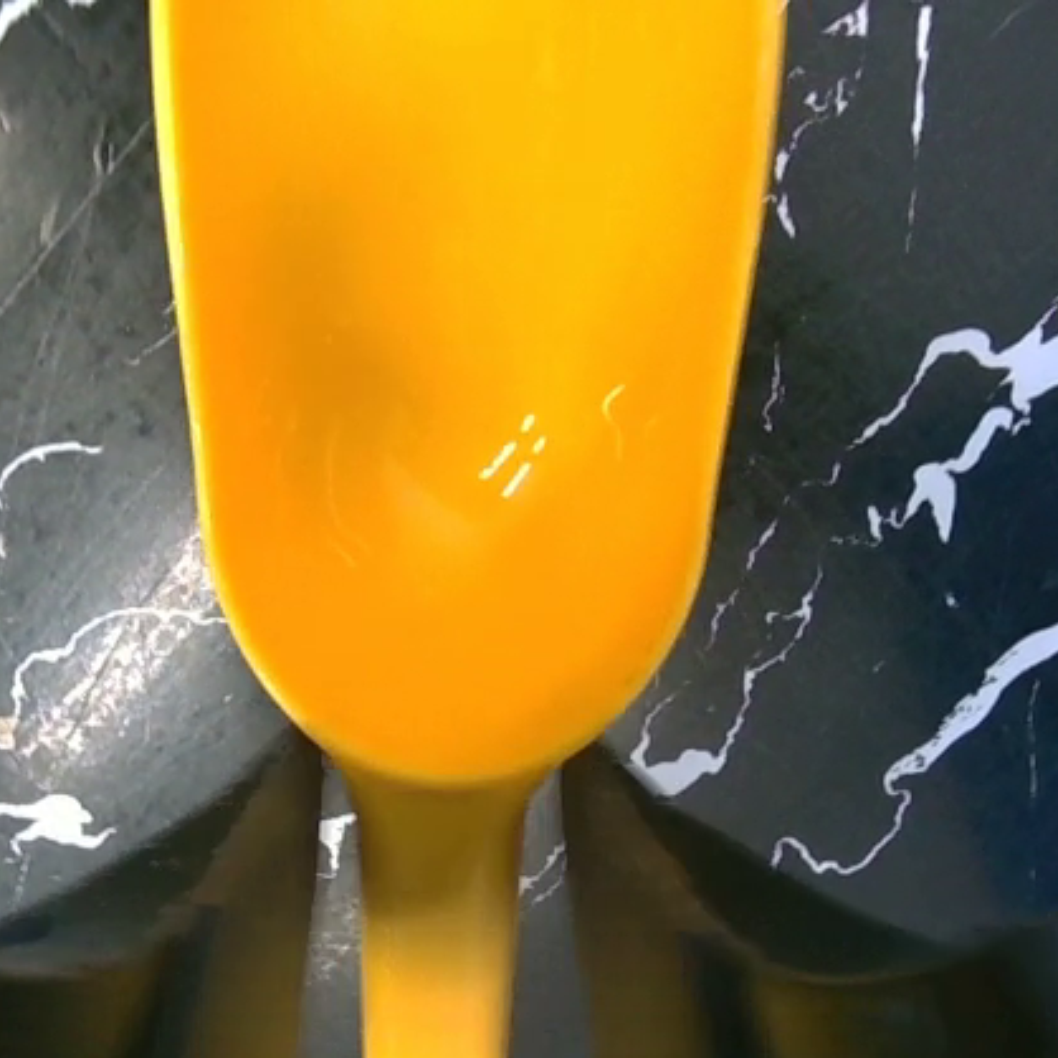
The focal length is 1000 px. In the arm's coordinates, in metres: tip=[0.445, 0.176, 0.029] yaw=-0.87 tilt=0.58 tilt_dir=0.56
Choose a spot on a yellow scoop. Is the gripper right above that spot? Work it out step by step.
Yellow scoop: at (461, 221)
Spot straight below the gripper: (441, 747)
Offset right in the image ≈ 0.002 m
Offset up in the image ≈ 0.073 m
Image right, in the arm's axes = (cos(yaw), sin(yaw)) = (cos(-0.87), sin(-0.87)) = (0.645, -0.764)
Image up, in the arm's axes = (-sin(yaw), cos(yaw)) = (0.764, 0.645)
Move = offset right * image right + offset up * image up = 0.002 * (0.645, -0.764) + 0.073 * (0.764, 0.645) = (0.057, 0.046) m
New position = tip + move = (0.445, 0.176) + (0.057, 0.046) = (0.502, 0.222) m
Length of the move = sqrt(0.057^2 + 0.046^2) = 0.073 m
Lined up (within 0.02 m)? 0.073 >= 0.02, so no
